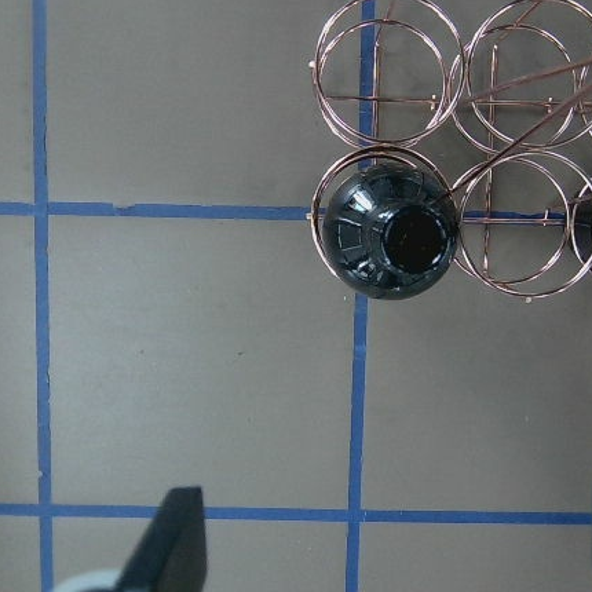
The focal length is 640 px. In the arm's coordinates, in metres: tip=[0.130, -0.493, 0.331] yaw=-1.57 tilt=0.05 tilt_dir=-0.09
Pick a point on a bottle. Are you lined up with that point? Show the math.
Bottle: at (391, 216)
Spot straight below the gripper: (362, 320)
Gap right in the image: about 0.005 m
Gap up in the image: about 0.072 m
Image right, in the arm's axes = (cos(yaw), sin(yaw)) = (cos(-1.57), sin(-1.57)) = (0.001, -1.000)
Image up, in the arm's axes = (-sin(yaw), cos(yaw)) = (1.000, 0.001)
Move = gap right * image right + gap up * image up = 0.005 * (0.001, -1.000) + 0.072 * (1.000, 0.001) = (0.072, -0.005) m
Goal = tip + move = (0.130, -0.493) + (0.072, -0.005) = (0.202, -0.498) m
Distance to move = sqrt(0.072^2 + (-0.005)^2) = 0.072 m
Lined up (within 0.02 m)? 0.072 >= 0.02, so no
